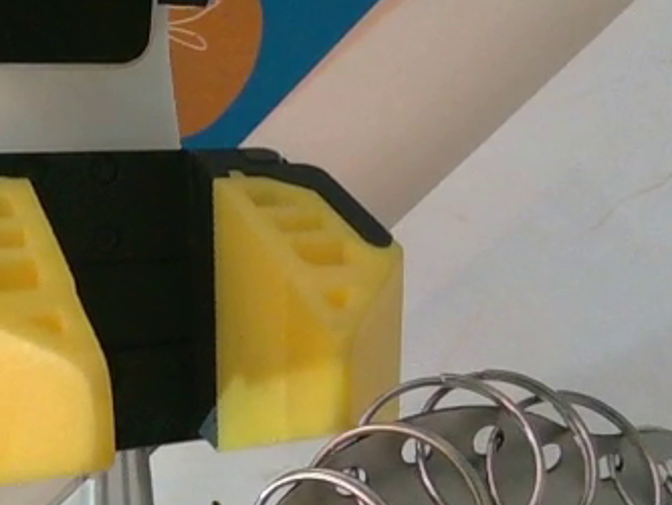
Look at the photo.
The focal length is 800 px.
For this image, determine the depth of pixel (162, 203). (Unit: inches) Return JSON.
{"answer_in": 6.8}
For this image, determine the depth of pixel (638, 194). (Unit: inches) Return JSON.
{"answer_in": 20.9}
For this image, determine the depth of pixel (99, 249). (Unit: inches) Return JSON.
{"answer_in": 6.6}
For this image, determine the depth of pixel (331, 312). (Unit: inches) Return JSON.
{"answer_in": 4.7}
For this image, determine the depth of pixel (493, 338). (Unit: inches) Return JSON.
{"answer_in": 20.7}
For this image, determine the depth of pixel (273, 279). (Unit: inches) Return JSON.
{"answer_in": 5.2}
